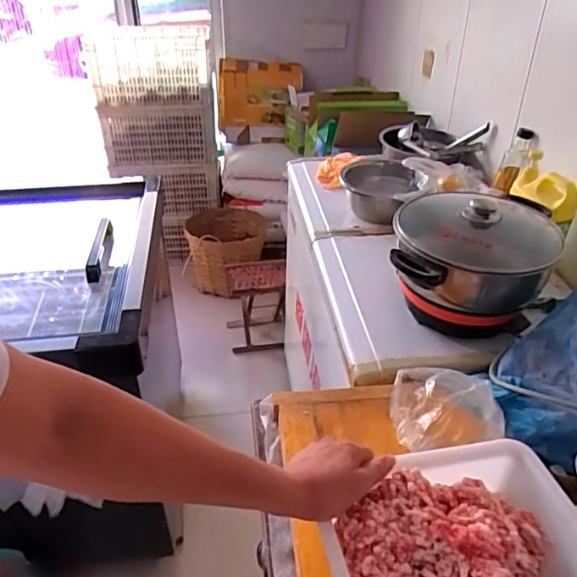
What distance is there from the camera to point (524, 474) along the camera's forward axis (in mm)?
662

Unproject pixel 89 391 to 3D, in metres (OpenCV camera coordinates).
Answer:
(-0.166, 0.086, 0.450)

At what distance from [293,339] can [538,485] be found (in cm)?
156.6

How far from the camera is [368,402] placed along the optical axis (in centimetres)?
88.0

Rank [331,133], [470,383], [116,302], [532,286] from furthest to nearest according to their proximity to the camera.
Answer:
[331,133] → [116,302] → [532,286] → [470,383]

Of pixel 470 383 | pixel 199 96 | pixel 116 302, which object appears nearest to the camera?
pixel 470 383

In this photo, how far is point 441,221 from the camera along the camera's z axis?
3.253ft

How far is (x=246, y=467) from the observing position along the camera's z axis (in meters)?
0.538

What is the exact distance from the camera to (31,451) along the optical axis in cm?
40.5

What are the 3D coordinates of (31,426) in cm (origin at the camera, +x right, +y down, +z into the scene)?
(-19.1, 10.3, 40.0)

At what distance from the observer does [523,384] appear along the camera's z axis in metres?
0.848

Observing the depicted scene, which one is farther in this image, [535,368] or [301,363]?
[301,363]

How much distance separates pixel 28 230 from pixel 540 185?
4.666ft

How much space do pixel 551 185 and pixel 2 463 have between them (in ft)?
3.614

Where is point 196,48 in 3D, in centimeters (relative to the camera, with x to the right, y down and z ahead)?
(-34.4, -89.4, 200.7)

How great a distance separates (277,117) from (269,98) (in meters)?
0.085

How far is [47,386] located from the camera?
1.354 ft

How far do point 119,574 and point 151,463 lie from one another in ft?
4.186

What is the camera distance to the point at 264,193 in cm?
261.7

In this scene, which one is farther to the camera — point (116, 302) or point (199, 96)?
point (199, 96)

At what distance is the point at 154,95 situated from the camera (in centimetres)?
211.1

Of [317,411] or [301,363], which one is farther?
[301,363]

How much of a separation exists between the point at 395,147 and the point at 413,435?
3.553 feet
